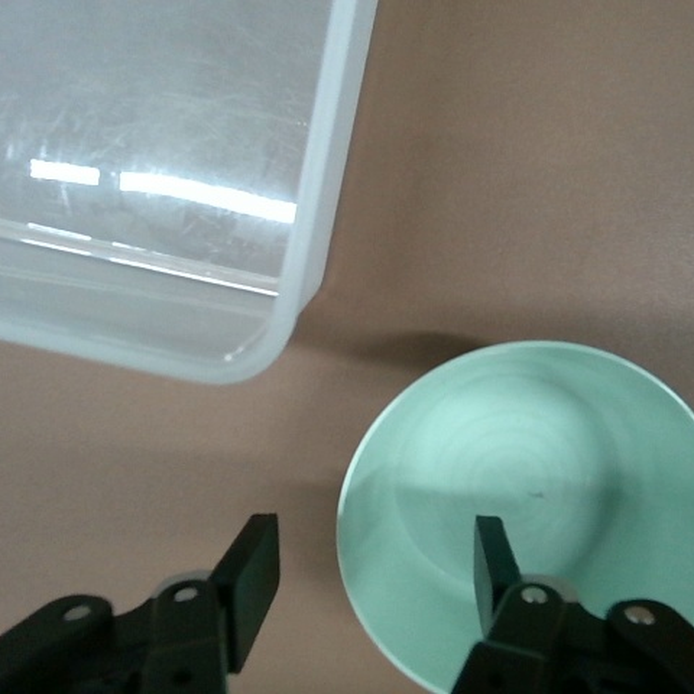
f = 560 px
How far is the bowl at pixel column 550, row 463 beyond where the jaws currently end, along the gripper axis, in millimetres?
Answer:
Roughly 49 millimetres.
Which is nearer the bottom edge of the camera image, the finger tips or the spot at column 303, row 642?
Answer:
The spot at column 303, row 642 is closer to the bottom edge than the finger tips.
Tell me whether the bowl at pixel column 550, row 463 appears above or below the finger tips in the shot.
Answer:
In the shot, the bowl at pixel column 550, row 463 is above the finger tips.
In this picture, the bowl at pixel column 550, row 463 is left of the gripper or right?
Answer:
I'd say right.
